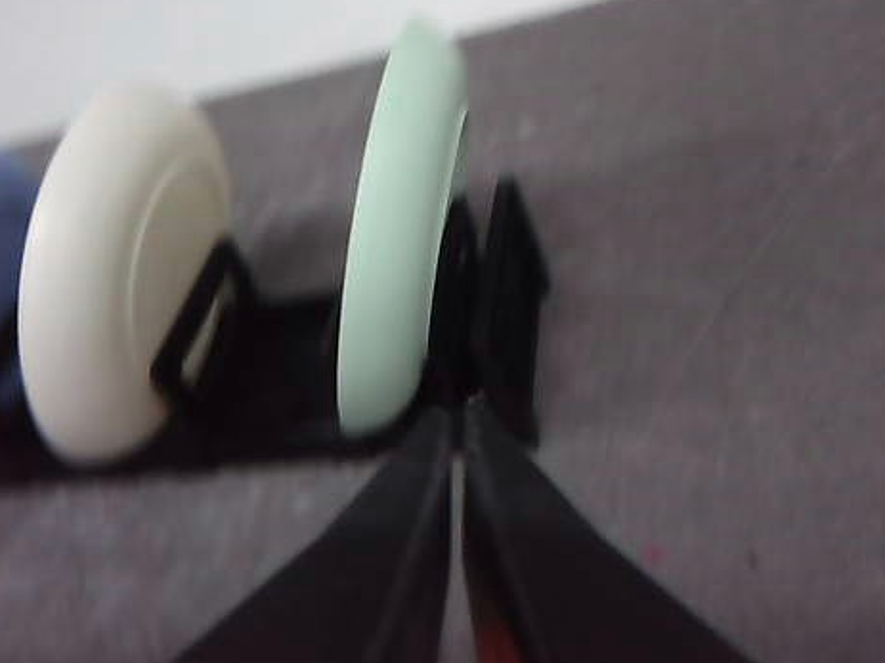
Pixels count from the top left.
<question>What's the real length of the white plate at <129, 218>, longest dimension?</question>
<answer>I'd say 7.1 in.</answer>
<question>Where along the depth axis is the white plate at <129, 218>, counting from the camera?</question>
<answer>Roughly 15.5 in.</answer>
